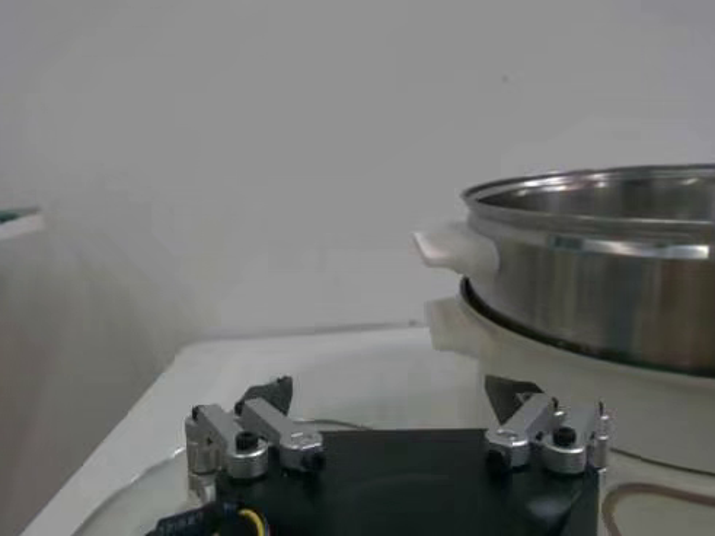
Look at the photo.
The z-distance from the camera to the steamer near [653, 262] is 8.5 inches.
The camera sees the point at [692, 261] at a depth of 8.2 inches.
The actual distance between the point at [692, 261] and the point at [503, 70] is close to 18.0 inches.
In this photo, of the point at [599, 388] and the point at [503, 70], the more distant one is the point at [503, 70].
